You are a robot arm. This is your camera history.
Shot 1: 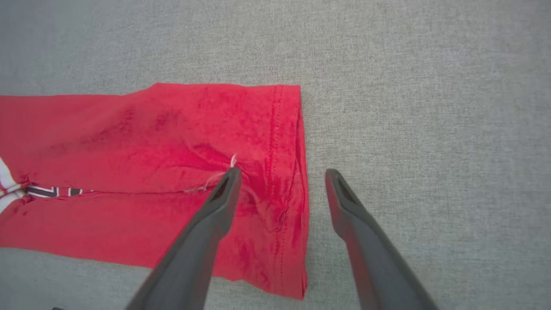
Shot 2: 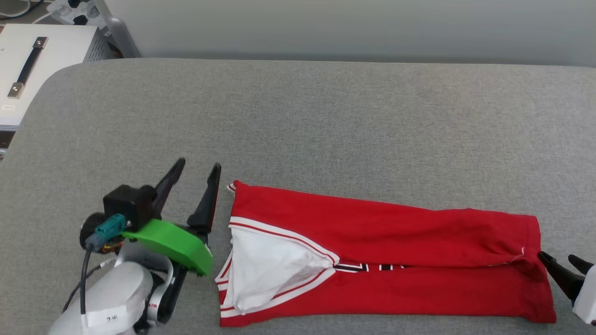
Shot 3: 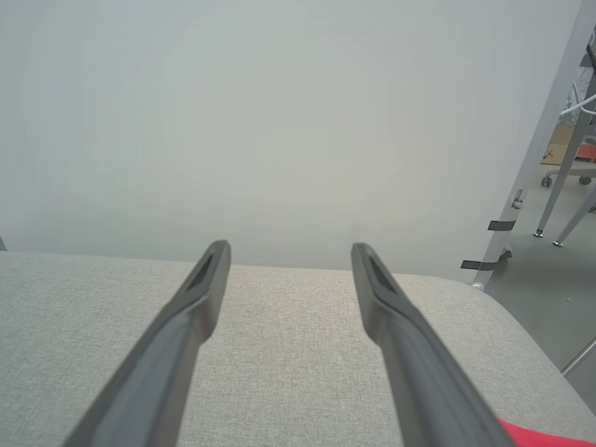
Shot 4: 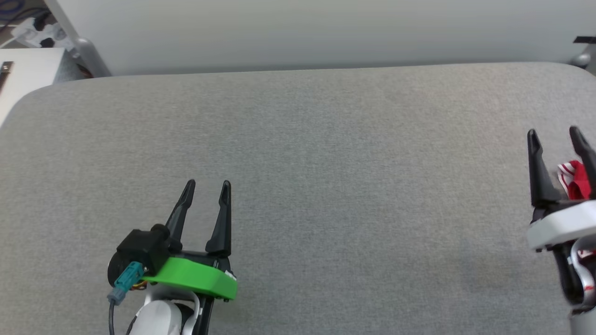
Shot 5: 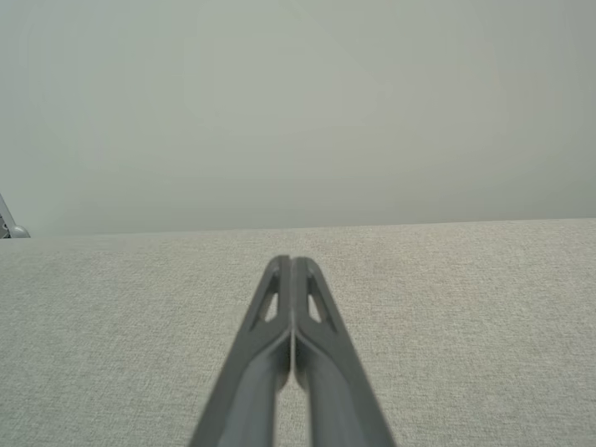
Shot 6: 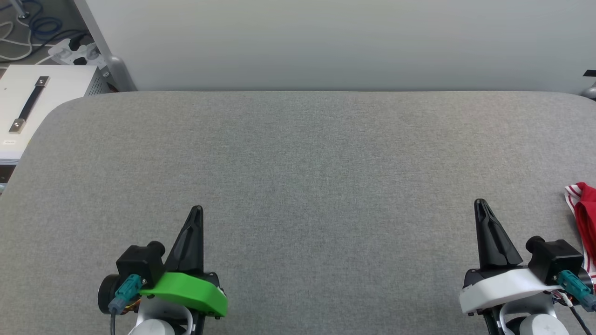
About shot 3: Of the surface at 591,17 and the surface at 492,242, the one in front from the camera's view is the surface at 591,17.
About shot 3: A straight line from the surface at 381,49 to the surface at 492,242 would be 16.5 inches long.
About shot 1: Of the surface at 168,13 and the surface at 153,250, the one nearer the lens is the surface at 153,250.
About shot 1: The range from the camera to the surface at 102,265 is 7.1 inches.
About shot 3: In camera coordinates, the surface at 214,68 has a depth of 19.8 inches.
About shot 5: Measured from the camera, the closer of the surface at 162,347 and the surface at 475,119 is the surface at 162,347.
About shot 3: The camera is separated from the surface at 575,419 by 11.4 inches.
